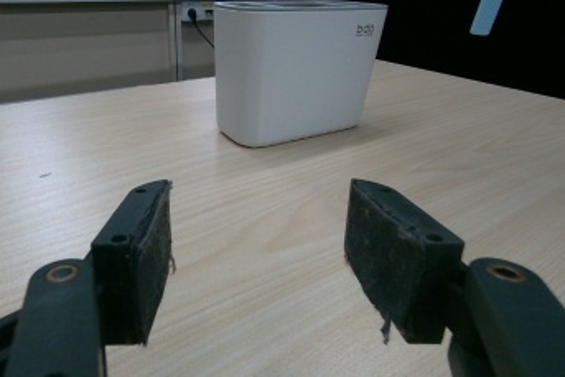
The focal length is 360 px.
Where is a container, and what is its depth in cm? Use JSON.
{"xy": [298, 63], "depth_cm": 28.6}
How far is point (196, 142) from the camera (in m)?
0.323
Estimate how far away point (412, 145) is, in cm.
33.3
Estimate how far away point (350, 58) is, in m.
0.309
